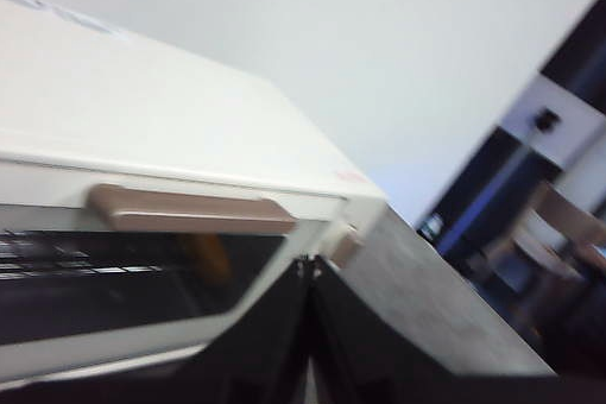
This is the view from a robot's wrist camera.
If you want to line up with the oven located at <134, 139>, is it a left or a right move? left
30 centimetres forward along the gripper axis — would that still leave it short of the oven located at <134, 139>? True or false? false
